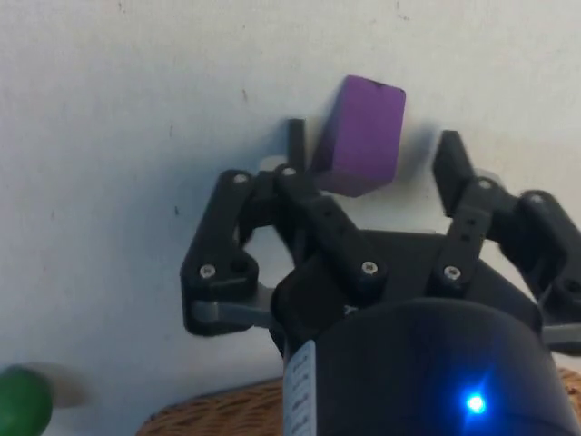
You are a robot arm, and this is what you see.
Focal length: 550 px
For the purple block, the width is 3.3 centimetres.
The z-distance from the camera to the purple block is 22.4 centimetres.
